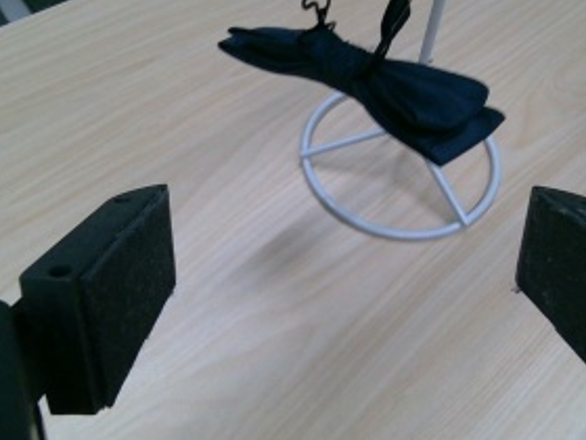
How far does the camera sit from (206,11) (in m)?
0.397

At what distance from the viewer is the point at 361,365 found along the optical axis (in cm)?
24.2

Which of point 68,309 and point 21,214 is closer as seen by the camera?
point 68,309

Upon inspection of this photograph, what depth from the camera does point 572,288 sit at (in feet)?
0.274

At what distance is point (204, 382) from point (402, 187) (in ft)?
0.558

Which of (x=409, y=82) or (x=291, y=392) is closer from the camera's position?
(x=409, y=82)

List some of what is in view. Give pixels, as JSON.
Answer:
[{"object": "bow tie", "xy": [375, 86]}]

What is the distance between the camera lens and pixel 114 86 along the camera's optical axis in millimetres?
349

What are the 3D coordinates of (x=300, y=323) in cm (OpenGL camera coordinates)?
(0.5, -5.8, -25.4)

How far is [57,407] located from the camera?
0.243 feet

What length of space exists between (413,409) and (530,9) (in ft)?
1.218

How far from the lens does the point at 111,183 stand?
304mm

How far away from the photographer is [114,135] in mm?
325

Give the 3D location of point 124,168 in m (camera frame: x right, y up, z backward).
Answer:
(-0.112, 0.035, -0.310)

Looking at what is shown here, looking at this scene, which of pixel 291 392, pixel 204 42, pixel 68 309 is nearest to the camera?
pixel 68 309

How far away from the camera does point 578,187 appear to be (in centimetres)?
29.9

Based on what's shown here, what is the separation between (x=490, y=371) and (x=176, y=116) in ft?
0.868

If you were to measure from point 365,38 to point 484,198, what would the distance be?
0.177 m
